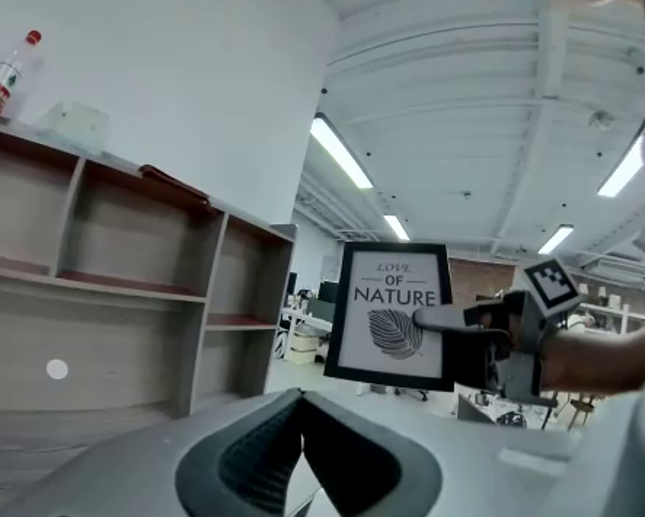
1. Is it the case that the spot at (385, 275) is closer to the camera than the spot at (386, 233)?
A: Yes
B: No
A
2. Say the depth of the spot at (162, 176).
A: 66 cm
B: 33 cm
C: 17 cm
B
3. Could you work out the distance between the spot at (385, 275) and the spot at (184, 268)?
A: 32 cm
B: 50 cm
B
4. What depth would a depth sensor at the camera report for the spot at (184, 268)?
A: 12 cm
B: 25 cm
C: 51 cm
C
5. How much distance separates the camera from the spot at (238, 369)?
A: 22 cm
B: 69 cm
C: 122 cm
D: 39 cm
B
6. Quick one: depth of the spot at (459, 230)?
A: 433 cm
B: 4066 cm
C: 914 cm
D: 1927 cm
A
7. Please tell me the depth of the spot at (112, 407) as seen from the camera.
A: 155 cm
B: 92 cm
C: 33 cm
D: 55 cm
C
